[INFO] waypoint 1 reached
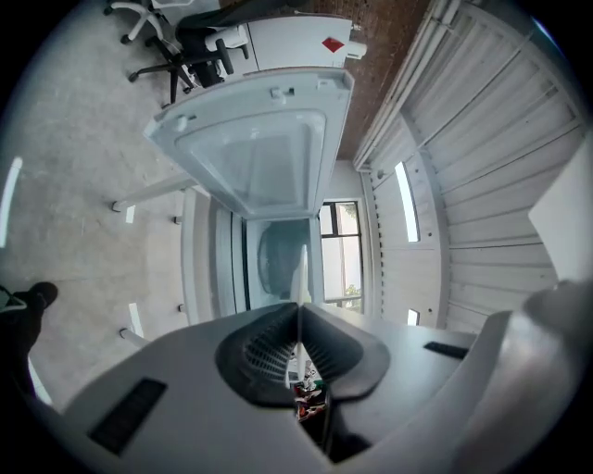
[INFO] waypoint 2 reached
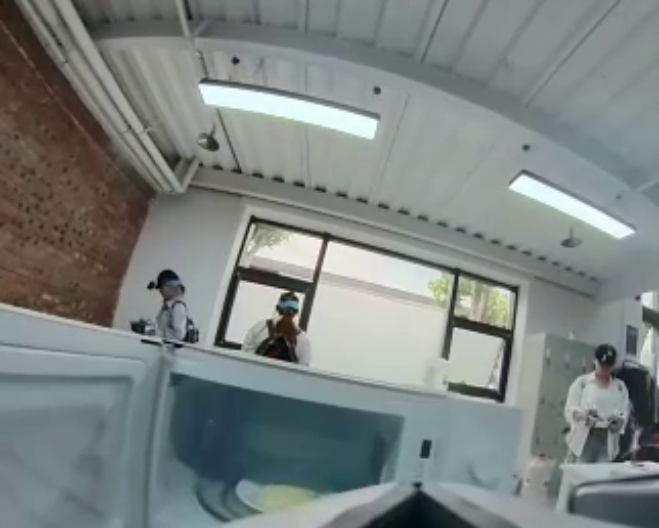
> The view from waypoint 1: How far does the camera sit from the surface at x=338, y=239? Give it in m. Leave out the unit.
3.3
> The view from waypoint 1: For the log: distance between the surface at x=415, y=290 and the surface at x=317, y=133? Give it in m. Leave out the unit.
2.7
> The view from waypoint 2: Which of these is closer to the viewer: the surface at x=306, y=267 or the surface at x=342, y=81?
surface at x=342, y=81
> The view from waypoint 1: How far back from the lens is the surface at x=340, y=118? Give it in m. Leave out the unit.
0.1
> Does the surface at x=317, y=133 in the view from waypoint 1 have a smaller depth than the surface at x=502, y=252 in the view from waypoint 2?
Yes.
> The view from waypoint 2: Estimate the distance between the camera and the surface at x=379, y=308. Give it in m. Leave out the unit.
3.3
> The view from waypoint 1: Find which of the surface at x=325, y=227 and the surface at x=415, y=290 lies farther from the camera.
surface at x=325, y=227
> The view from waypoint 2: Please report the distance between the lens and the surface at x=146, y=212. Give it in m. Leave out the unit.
3.3
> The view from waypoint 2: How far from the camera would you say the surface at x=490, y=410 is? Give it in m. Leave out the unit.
0.3
